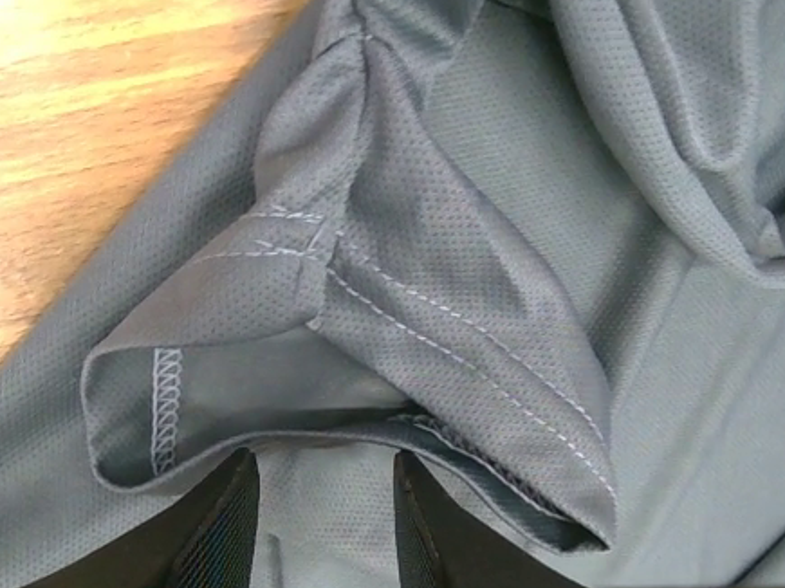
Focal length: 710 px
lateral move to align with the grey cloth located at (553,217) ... 5.3 centimetres right
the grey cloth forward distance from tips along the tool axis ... 5.0 centimetres
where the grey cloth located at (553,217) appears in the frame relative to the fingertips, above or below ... above
